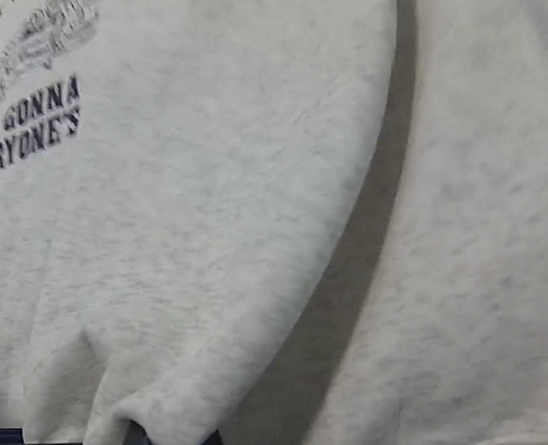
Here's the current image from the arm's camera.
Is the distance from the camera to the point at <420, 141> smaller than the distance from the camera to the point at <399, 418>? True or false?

False

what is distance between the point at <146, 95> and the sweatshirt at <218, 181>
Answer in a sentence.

The distance separating the point at <146, 95> and the sweatshirt at <218, 181> is roughly 6 centimeters.

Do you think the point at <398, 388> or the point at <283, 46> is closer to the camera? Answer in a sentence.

In the depth comparison of the point at <398, 388> and the point at <283, 46>, the closer one is the point at <398, 388>.

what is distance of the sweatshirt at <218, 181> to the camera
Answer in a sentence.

From the viewpoint of this photo, the sweatshirt at <218, 181> is 17 centimeters away.

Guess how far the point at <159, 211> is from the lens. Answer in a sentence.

The z-distance from the camera to the point at <159, 211> is 18 centimeters.

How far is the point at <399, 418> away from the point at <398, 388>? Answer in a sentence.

Taking depth into account, the point at <399, 418> and the point at <398, 388> are 1 centimeter apart.

